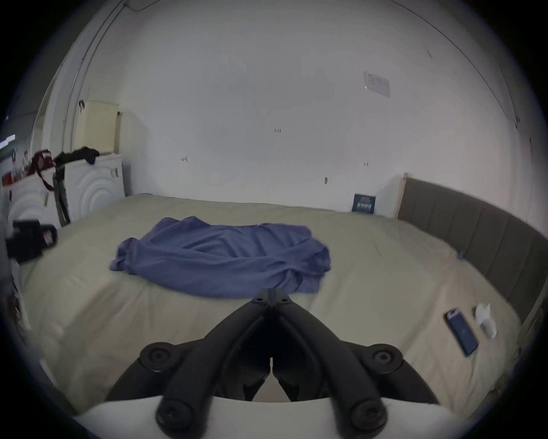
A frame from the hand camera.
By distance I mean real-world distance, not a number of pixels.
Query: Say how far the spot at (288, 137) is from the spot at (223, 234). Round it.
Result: 74 cm
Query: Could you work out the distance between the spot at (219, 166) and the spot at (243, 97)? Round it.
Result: 49 cm
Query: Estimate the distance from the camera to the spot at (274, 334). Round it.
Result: 8 cm
